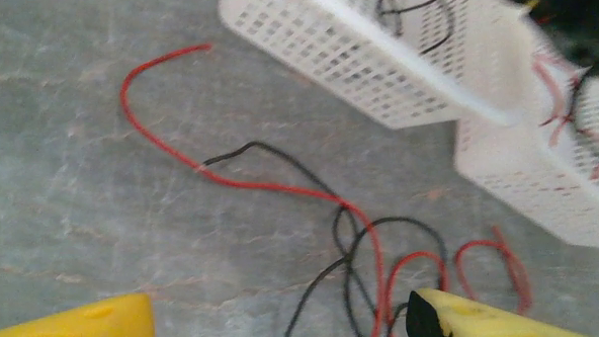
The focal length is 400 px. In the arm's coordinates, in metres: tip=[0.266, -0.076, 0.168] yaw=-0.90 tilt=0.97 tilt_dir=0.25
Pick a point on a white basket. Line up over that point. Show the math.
White basket: pixel (317, 25)
Going straight down, the gripper lands at: (136, 322)
Offset right in the image ≈ 0.078 m
Offset up in the image ≈ 0.183 m
Image right, in the arm's axes = (cos(yaw), sin(yaw)) = (cos(-0.90), sin(-0.90)) = (0.622, -0.783)
Image up, in the arm's axes = (-sin(yaw), cos(yaw)) = (0.783, 0.622)
Move = offset right × image right + offset up × image up = 0.078 × (0.622, -0.783) + 0.183 × (0.783, 0.622) = (0.192, 0.053) m
New position = tip + move = (0.266, -0.076) + (0.192, 0.053) = (0.458, -0.023) m
Distance to move = √(0.192² + 0.053²) = 0.199 m
Lined up before the move (within 0.02 m)? 0.199 ≥ 0.02, so no
